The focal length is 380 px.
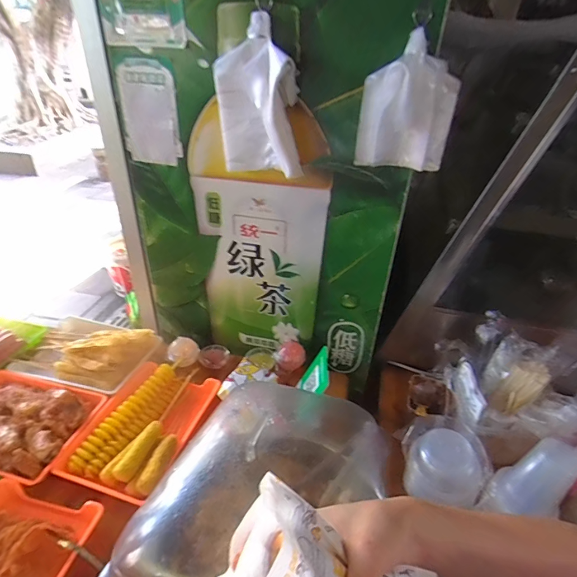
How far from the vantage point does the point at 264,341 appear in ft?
3.33

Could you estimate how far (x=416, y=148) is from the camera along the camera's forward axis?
66.8 centimetres

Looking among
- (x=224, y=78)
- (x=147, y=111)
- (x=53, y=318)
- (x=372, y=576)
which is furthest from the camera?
(x=53, y=318)

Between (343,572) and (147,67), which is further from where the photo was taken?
(147,67)

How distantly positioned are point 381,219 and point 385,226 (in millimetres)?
20

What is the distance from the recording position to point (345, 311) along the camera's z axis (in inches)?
35.55

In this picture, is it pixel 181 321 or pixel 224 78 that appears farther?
pixel 181 321

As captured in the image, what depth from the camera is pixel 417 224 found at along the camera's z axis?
1.44 metres

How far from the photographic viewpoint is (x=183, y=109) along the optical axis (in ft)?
2.45

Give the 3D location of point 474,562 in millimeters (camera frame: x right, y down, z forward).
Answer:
(144, 212, 293)

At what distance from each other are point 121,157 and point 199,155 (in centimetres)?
18.7

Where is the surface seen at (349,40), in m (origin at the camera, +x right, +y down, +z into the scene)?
(0.102, -0.416, 0.635)

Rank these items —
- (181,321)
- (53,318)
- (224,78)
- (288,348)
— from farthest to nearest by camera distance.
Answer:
(53,318), (181,321), (288,348), (224,78)

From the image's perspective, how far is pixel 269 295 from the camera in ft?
3.05

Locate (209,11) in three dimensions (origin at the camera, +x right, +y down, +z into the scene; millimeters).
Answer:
(-137, -480, 656)

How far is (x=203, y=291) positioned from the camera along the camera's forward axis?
0.97 meters

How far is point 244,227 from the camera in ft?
2.78

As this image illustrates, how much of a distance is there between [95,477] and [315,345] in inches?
21.48

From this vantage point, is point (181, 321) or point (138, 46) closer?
point (138, 46)

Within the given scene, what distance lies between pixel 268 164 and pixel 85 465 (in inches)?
26.41

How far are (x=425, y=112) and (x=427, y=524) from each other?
1.945 feet

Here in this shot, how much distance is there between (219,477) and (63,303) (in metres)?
2.40

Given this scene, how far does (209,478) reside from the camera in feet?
1.64
